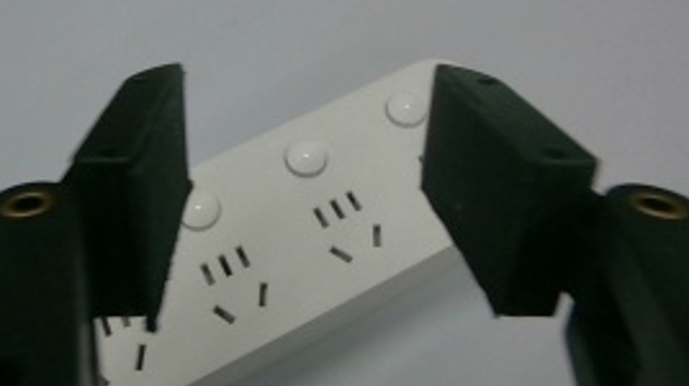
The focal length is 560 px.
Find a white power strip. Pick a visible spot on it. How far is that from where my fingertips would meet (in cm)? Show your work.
Where the fingertips would meet: pixel (292, 109), depth ≈ 10.8 cm
White power strip: pixel (314, 235), depth ≈ 18.5 cm
Forward = object depth - fingertip depth = 18.5 - 10.8 = 7.7 cm
Right of the fingertips ≈ 1.1 cm
Down from the fingertips ≈ 3.8 cm
Straight-line distance = sqrt(forward^2 + right^2 + down^2) = sqrt(7.7^2 + 1.1^2 + 3.8^2) = 8.7 cm
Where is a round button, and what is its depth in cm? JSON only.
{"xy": [307, 153], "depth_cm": 19.9}
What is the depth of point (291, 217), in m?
0.19
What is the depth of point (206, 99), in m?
0.26
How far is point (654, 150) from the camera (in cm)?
22.6
